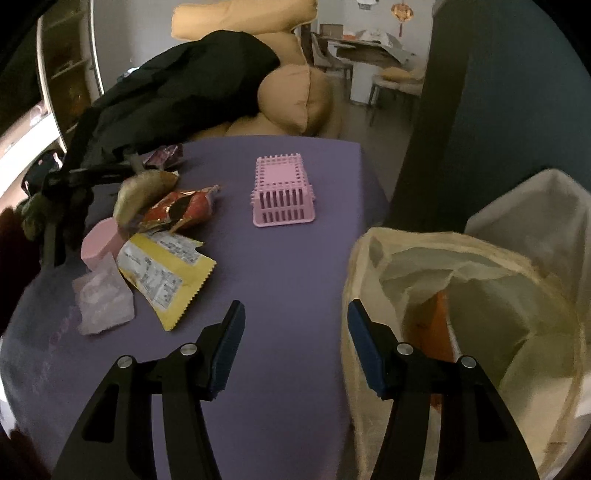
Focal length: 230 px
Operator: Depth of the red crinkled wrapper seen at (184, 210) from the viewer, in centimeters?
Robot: 19 centimeters
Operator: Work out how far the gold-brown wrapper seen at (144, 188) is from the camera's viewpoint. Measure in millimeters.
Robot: 196 millimeters
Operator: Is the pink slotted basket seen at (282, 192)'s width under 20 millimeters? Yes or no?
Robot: no
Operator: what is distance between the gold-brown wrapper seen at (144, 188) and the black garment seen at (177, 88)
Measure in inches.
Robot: 17 inches
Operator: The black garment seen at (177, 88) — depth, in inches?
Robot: 17 inches
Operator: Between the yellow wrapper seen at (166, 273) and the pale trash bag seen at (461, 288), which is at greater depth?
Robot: the pale trash bag
